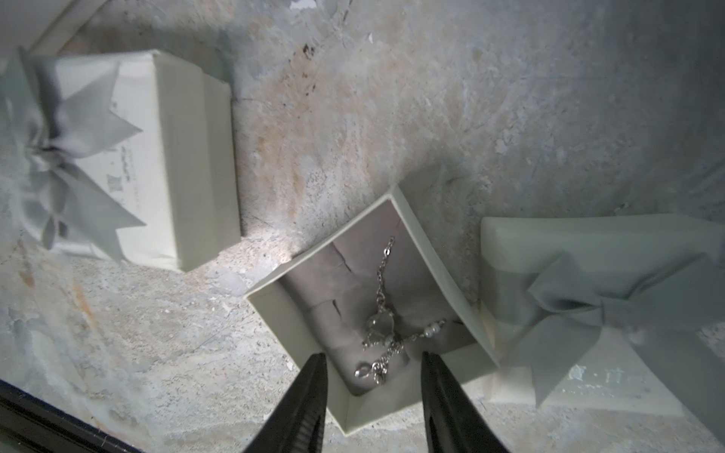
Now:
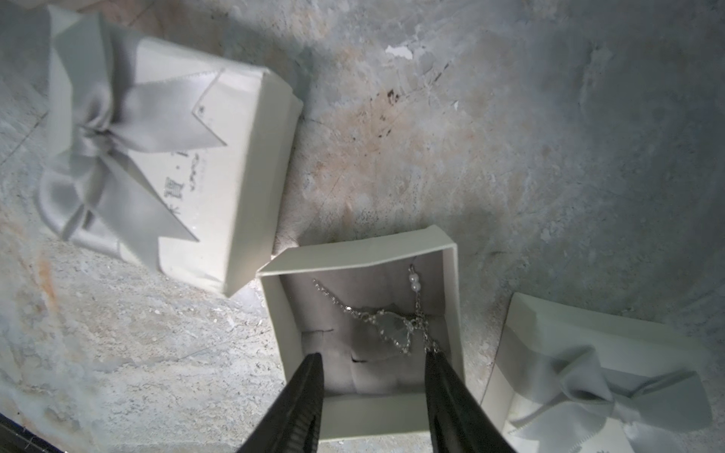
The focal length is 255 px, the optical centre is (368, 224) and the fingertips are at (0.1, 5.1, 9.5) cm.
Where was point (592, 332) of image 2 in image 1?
[565, 237]
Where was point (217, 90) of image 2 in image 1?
[121, 83]
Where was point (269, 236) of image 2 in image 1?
[232, 218]
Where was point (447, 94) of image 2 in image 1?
[359, 30]
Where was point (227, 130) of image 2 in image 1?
[139, 117]
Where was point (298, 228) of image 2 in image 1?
[258, 205]
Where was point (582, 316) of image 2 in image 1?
[558, 224]
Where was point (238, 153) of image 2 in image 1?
[154, 135]
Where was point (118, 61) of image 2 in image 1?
[43, 85]
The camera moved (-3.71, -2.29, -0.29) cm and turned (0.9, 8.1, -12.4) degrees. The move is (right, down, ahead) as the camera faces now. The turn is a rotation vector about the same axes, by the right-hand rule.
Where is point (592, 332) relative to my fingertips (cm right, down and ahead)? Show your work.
In image 1: (565, 237)
Lens distortion: small
Corrected for the turn = (565, 237) rotated by (-0.9, -8.1, 12.4) degrees = (506, 274)
Parallax in x = 506 − 592 = -86 px
Pixels from centre = 506 − 368 = 138 px
Depth = (focal length × move right − pixels from centre × move ahead) / parallax = (255 × (-3.71) − 138 × (-0.29)) / (-86) = (-946.05 − (-40.02)) / (-86) = -906.03 / (-86) = 10.5 cm
Right of the camera ≈ 9.2 cm
Down from the camera ≈ 4.2 cm
Offset = (right, down, depth) − fingertips = (9.2, 4.2, 10.5) − (0.1, 5.1, 9.5) = (9.1, -0.9, 1.0) cm
Would closing now pinch that exact spot? no
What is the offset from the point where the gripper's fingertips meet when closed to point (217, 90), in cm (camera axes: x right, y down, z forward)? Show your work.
In image 1: (121, 83)
Lens distortion: small
Corrected for the turn = (121, 83) rotated by (-0.9, -8.1, 12.4) degrees = (88, 6)
Parallax in x = 88 − 217 = -129 px
Pixels from centre = 88 − 368 = -280 px
Depth = (focal length × move right − pixels from centre × move ahead) / parallax = (255 × (-3.71) − (-280) × (-0.29)) / (-129) = (-946.05 − 81.2) / (-129) = -1027.25 / (-129) = 8.0 cm
Right of the camera ≈ -4.8 cm
Down from the camera ≈ -3.9 cm
Offset = (right, down, depth) − fingertips = (-4.8, -3.9, 8.0) − (0.1, 5.1, 9.5) = (-4.9, -9.0, -1.5) cm
Would closing now pinch that exact spot? no
